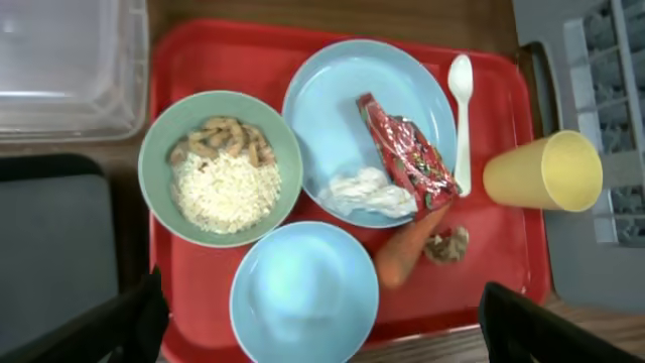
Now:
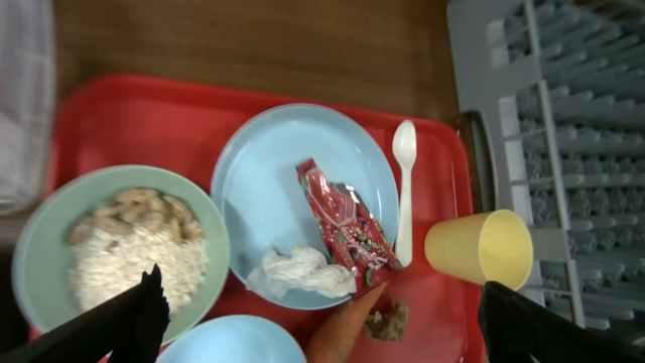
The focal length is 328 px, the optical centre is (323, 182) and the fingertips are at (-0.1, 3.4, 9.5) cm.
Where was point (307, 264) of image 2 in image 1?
[370, 182]
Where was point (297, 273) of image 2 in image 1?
[363, 190]
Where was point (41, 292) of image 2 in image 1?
[157, 196]
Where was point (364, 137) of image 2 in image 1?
[420, 71]
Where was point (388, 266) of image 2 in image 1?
[447, 190]
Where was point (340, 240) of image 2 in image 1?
[399, 167]
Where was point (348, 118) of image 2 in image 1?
[403, 52]
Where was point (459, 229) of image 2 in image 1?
[520, 157]
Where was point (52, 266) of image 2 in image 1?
[160, 181]
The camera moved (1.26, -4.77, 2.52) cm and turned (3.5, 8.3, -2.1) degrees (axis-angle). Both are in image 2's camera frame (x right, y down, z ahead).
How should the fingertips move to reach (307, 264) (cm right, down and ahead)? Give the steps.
In image 1: (370, 182)
Lens distortion: small
With the camera's turn undone = (370, 182) rotated by (-3.5, -8.3, 2.1) degrees = (322, 203)
Disparity in y = 203 - 264 = -61 px
Pixels from centre = 203 - 182 = 21 px
Depth = (focal length × move down - pixels from centre × move ahead) / disparity = (328 × (-4.77) - 21 × 2.52) / (-61) = (-1564.56 - 52.92) / (-61) = -1617.48 / (-61) = 26.5 cm
Right of the camera = (x - centre x) × depth / focal length = (307 - 323) × 26.5 / 328 = -1.3 cm
Down from the camera = (y - centre y) × depth / focal length = (264 - 182) × 26.5 / 328 = 6.6 cm
From the fingertips = (right, down, depth) - fingertips = (-1.3, 6.6, 26.5) - (-0.1, 3.4, 9.5) = (-1.2, 3.2, 17.0) cm
Is that point where the fingertips would close? no
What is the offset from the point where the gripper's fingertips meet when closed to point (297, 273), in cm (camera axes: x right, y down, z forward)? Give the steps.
In image 1: (363, 190)
Lens distortion: small
With the camera's turn undone = (363, 190) rotated by (-3.5, -8.3, 2.1) degrees = (315, 211)
Disparity in y = 211 - 273 = -62 px
Pixels from centre = 211 - 182 = 29 px
Depth = (focal length × move down - pixels from centre × move ahead) / disparity = (328 × (-4.77) - 29 × 2.52) / (-62) = (-1564.56 - 73.08) / (-62) = -1637.64 / (-62) = 26.4 cm
Right of the camera = (x - centre x) × depth / focal length = (297 - 323) × 26.4 / 328 = -2.1 cm
Down from the camera = (y - centre y) × depth / focal length = (273 - 182) × 26.4 / 328 = 7.3 cm
From the fingertips = (right, down, depth) - fingertips = (-2.1, 7.3, 26.4) - (-0.1, 3.4, 9.5) = (-2.0, 3.9, 16.9) cm
Is that point where the fingertips would close? no
